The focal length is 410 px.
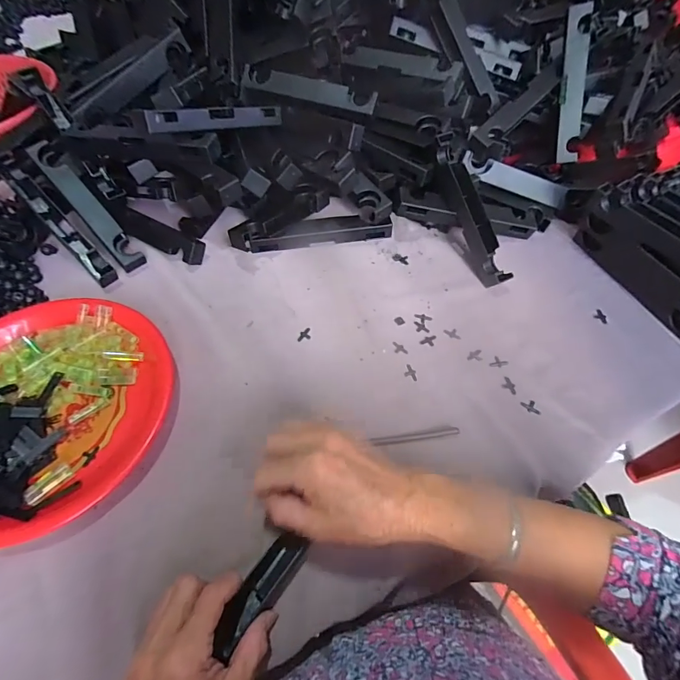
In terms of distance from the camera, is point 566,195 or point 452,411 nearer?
point 452,411

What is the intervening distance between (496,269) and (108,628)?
0.537 metres

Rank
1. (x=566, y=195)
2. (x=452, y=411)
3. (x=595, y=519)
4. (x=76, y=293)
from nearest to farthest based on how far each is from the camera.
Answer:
1. (x=595, y=519)
2. (x=452, y=411)
3. (x=76, y=293)
4. (x=566, y=195)

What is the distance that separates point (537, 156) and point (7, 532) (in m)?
0.840

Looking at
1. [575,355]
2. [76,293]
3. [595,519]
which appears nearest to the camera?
[595,519]

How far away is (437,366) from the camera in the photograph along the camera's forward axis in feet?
1.522

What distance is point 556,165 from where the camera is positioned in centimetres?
63.0

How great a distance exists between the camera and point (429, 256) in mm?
554

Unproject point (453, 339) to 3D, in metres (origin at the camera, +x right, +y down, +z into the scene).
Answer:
(0.134, 0.000, 0.484)

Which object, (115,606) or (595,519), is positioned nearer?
(595,519)

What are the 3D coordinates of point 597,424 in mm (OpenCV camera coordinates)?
(272, 90, 431)

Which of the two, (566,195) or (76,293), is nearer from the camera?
(76,293)

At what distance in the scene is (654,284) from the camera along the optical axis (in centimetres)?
48.7

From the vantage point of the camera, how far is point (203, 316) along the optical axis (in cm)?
49.4

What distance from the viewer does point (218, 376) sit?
1.474 ft

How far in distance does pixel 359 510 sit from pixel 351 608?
0.401 ft

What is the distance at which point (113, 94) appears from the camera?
22.33 inches

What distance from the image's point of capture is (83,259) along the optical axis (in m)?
0.522

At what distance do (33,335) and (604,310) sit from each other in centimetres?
68.0

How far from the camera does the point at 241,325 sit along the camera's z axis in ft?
1.619

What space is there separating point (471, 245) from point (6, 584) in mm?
578

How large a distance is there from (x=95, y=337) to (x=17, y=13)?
3.917 ft

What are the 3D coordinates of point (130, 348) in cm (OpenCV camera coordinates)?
(-23.9, 1.0, 46.3)
